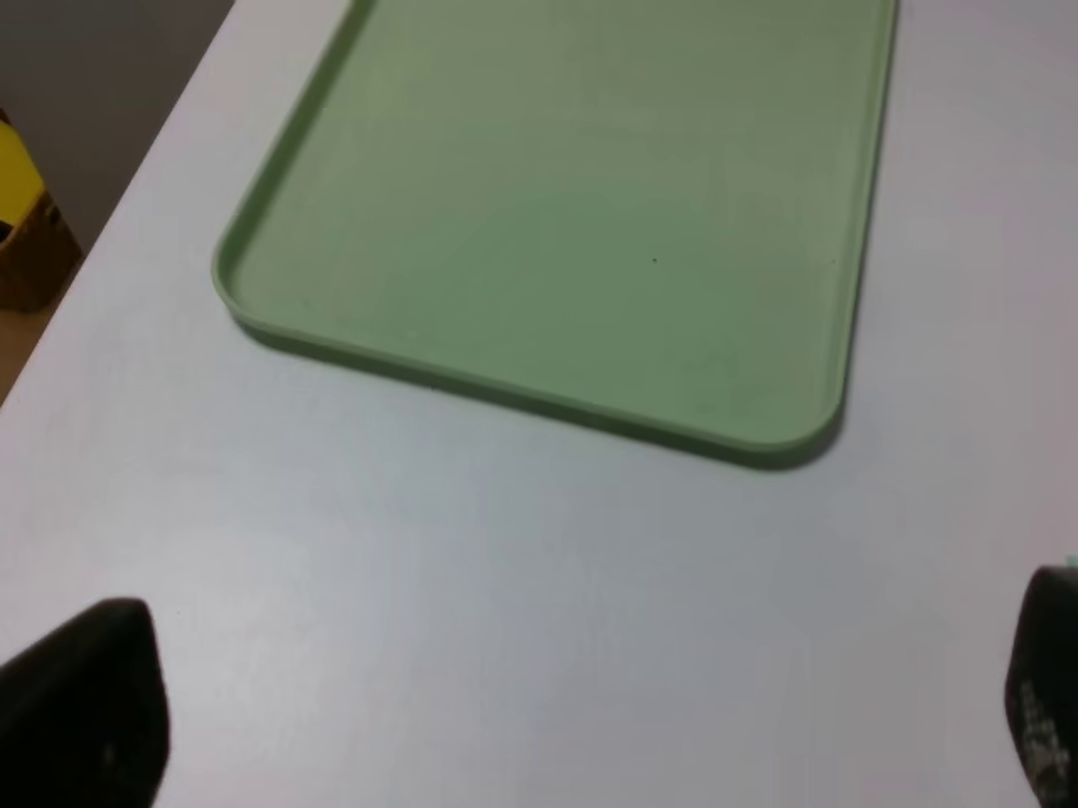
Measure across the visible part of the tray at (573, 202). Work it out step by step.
Real span ~ 27.0 cm
Opposite edges: (271, 155), (865, 238)
Apparent span = sqrt((865 - 271)**2 + (238 - 155)**2) = 600 px
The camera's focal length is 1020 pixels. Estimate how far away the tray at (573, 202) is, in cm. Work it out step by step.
Distance from the camera = focal length * real span / apparent span = 1020 * 27.0 / 600 = 45.9 cm
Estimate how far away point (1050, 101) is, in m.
0.509
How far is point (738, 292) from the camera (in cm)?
44.2
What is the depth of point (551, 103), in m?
0.500
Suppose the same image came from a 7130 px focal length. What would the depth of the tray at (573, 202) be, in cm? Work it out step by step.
Distance from the camera = focal length * real span / apparent span = 7130 * 27.0 / 600 = 320.9 cm
